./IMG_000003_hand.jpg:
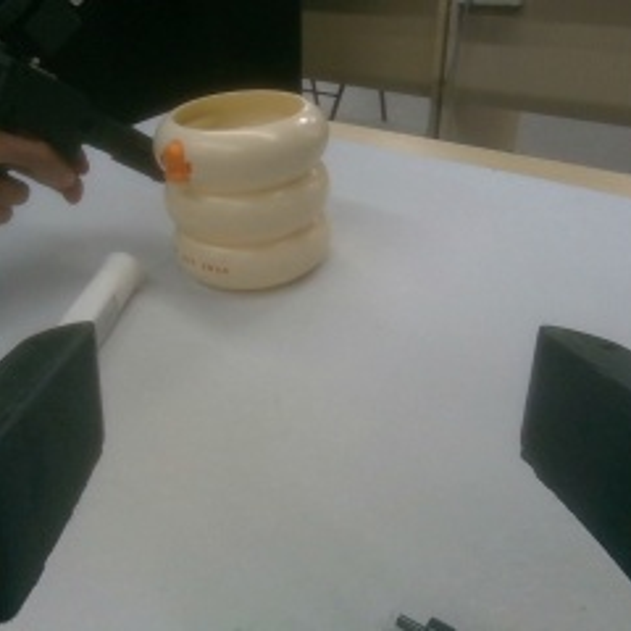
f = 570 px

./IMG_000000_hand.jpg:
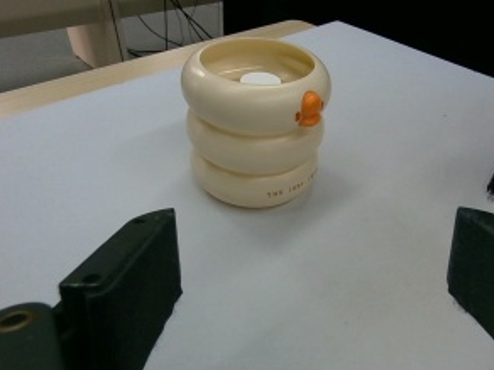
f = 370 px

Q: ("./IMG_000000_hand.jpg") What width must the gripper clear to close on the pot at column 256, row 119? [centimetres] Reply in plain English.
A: It measures about 9.2 centimeters.
